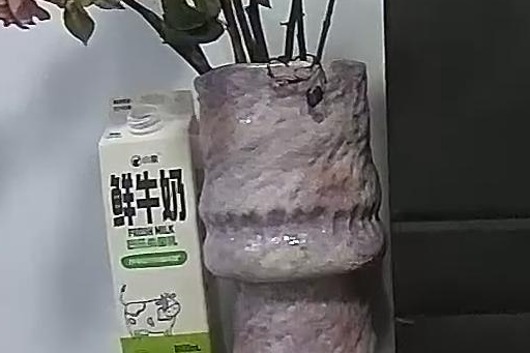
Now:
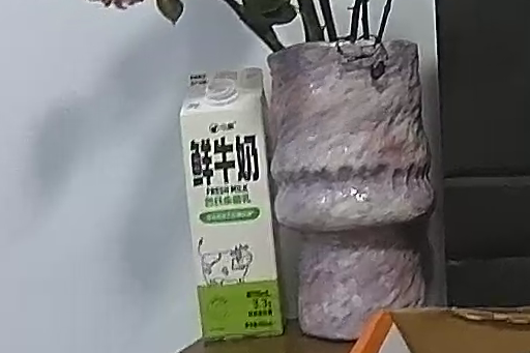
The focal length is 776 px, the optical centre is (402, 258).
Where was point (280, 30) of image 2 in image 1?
[207, 49]
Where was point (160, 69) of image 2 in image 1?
[86, 89]
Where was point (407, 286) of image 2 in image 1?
[353, 343]
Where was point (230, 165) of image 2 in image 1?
[154, 202]
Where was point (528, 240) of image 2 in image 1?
[490, 295]
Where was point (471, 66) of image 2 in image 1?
[424, 91]
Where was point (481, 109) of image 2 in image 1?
[436, 141]
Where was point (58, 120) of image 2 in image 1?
out of view
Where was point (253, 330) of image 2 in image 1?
out of view
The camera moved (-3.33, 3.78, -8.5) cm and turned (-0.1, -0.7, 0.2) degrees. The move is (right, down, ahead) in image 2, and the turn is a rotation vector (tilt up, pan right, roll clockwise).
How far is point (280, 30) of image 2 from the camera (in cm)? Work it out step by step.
Same point in image 1: (207, 49)
Lens distortion: too large to triangulate
Estimated depth ~ 65.1 cm
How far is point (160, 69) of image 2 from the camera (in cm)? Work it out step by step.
Same point in image 1: (86, 89)
Lens distortion: too large to triangulate
Estimated depth ~ 76.1 cm
